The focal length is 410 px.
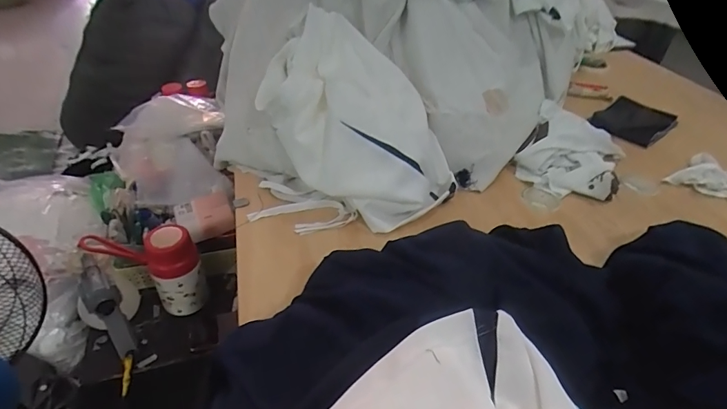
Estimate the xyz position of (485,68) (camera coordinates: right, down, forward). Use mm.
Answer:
(234, -261, 788)

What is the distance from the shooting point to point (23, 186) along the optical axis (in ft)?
4.67

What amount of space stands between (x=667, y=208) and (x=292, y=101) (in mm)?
631

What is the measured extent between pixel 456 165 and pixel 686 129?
1.856 ft

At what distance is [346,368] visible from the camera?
0.35 metres

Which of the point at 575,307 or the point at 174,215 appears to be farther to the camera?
the point at 174,215

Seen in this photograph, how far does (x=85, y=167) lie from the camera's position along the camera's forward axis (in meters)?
1.98

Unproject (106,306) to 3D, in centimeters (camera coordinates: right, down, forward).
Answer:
(-45.2, 17.9, 72.1)

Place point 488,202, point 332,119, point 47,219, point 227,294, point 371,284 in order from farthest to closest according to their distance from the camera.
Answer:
point 47,219 > point 227,294 > point 488,202 > point 332,119 > point 371,284

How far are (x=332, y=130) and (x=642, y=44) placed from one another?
2.15 metres

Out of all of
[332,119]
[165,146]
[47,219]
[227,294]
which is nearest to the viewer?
[332,119]

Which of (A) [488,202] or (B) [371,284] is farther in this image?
(A) [488,202]

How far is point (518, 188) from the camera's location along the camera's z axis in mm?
701

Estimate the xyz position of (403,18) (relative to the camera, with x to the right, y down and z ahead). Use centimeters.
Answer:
(7.3, -34.1, 75.0)

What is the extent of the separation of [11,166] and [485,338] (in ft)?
9.14

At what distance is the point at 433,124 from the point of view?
0.69 m

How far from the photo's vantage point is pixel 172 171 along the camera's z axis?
1.08m

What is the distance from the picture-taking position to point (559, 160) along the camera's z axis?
0.73 meters

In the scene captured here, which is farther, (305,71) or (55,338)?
(55,338)

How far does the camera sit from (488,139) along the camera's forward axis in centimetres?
71.0

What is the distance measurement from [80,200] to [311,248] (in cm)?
117.8

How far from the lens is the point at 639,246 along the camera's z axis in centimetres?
54.1

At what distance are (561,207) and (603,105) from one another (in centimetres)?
44.2
